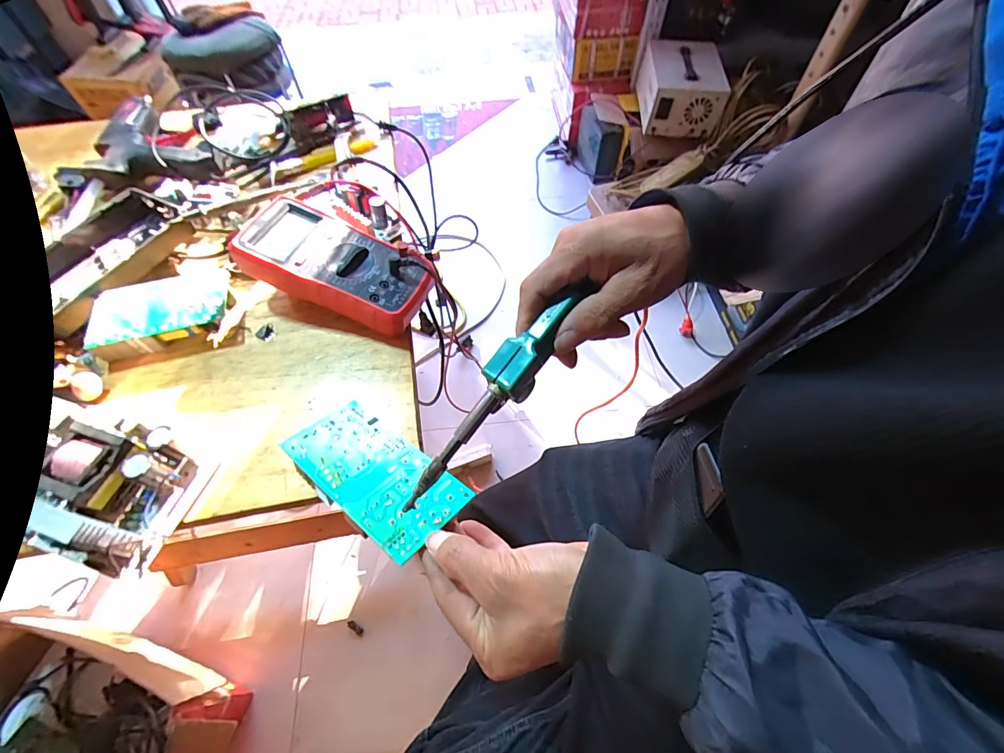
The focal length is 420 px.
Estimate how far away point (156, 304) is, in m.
0.42
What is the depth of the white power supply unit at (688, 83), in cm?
123.9
